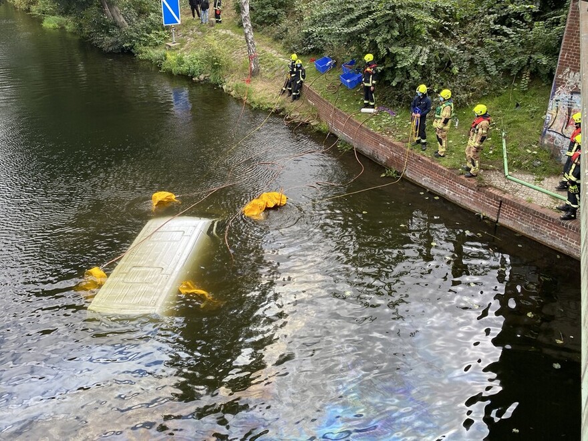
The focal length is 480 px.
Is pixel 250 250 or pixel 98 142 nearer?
pixel 250 250

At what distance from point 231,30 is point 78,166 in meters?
13.9

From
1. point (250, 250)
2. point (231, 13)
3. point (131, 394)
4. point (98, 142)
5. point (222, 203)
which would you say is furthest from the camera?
point (231, 13)

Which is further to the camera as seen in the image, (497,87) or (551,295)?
(497,87)

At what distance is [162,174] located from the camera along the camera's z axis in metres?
13.4

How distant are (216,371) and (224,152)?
28.2 ft

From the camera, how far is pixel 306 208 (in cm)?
1159

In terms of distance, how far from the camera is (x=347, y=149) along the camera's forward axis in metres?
14.7

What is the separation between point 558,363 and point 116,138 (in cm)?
1392

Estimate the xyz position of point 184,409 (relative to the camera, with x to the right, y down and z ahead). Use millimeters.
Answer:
(-1564, 2686, 6824)

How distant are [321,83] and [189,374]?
12743 millimetres

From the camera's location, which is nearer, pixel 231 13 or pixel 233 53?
pixel 233 53

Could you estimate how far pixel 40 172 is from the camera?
13617 mm

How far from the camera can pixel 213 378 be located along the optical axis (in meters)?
7.30

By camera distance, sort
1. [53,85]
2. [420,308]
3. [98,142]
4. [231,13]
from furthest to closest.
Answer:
1. [231,13]
2. [53,85]
3. [98,142]
4. [420,308]

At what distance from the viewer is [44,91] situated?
20828 mm

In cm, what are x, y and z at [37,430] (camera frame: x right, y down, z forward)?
(-351, 288, 656)

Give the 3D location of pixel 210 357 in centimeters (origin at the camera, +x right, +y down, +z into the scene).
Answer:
(-133, 219, 765)

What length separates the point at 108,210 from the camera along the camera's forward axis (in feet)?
38.2

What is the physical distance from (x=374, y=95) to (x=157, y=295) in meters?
9.95

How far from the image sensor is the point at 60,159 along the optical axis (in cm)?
1439

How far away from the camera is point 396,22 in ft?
45.6

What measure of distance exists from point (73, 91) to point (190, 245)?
1480cm
